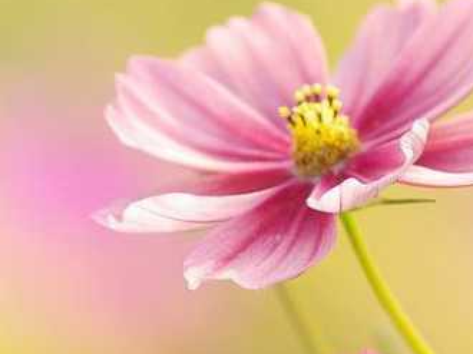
* **the yellow flower center located at <318, 131> width, estimated:** 1.0 cm.
* **range to the flower petal located at <175, 211>:** 30.5 cm.
* **distance camera to the yellow flower center located at <318, 131>:** 34.9 cm.
* **the yellow flower center located at <318, 131> major axis length:** 1.4 cm.
